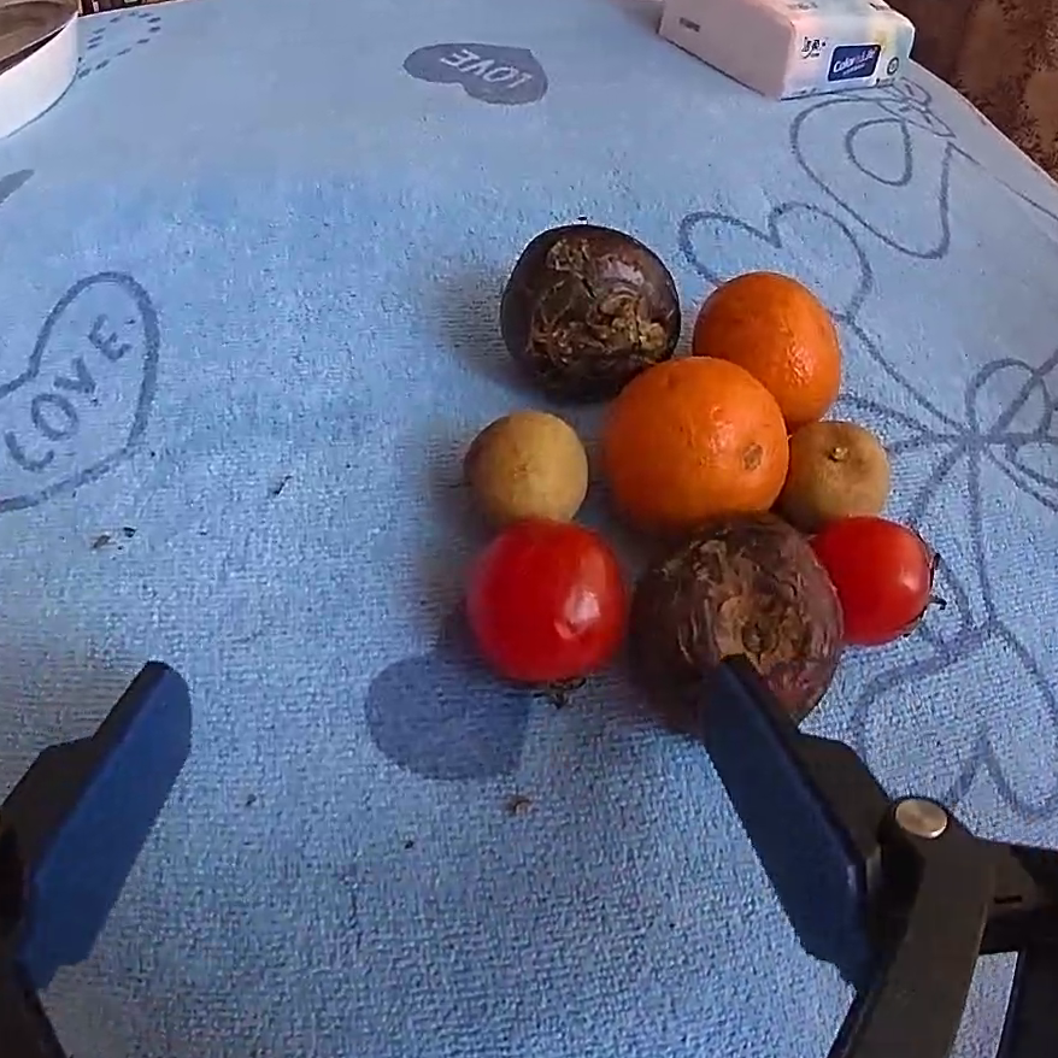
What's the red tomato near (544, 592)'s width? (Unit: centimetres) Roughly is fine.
The red tomato near (544, 592) is roughly 3 cm across.
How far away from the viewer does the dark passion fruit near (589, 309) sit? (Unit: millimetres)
The dark passion fruit near (589, 309) appears at a camera distance of 159 mm.
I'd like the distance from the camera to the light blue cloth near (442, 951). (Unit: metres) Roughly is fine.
The light blue cloth near (442, 951) lies at roughly 0.10 m from the camera.
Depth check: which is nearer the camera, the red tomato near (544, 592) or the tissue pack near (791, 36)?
In the comparison between the red tomato near (544, 592) and the tissue pack near (791, 36), the closer to the camera is the red tomato.
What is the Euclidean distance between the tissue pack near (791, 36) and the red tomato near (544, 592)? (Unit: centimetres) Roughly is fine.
Straight-line distance, the tissue pack near (791, 36) to the red tomato near (544, 592): 31 cm.
